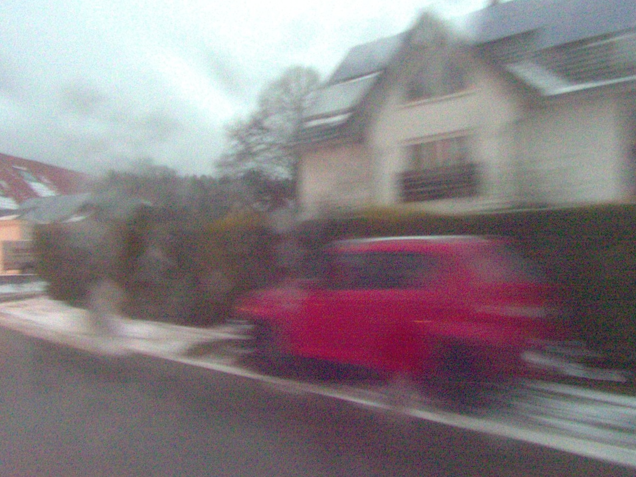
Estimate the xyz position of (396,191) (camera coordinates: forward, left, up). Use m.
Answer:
(14.90, -2.38, 1.38)

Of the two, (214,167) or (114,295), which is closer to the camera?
(114,295)

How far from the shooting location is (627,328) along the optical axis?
5187 millimetres

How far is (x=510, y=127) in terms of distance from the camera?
43.3 feet

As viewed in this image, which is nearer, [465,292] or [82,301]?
[465,292]

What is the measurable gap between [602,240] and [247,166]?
28.9 m

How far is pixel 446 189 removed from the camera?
13962 millimetres

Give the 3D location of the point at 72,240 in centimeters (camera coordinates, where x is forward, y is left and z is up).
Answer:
(1247, 621, -6)

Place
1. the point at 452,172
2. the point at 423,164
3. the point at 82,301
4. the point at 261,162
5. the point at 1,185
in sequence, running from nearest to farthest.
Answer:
the point at 82,301
the point at 452,172
the point at 423,164
the point at 261,162
the point at 1,185

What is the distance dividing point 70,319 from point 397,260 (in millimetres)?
8064

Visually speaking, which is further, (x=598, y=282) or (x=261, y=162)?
(x=261, y=162)

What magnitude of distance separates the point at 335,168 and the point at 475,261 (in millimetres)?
13094

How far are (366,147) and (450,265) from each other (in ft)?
41.0

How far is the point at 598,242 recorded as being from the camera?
5398 mm

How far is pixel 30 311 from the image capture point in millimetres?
11678

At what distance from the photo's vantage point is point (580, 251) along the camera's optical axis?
5.46 meters

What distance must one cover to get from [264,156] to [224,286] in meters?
22.4

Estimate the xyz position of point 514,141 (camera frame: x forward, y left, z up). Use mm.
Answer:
(13133, -5258, 2521)

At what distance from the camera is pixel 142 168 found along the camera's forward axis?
90.5 ft

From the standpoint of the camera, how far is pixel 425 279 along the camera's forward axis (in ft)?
15.4

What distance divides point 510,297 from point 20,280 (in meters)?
19.5

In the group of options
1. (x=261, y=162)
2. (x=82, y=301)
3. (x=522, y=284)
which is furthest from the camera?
(x=261, y=162)

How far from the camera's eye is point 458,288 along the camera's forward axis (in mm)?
4472
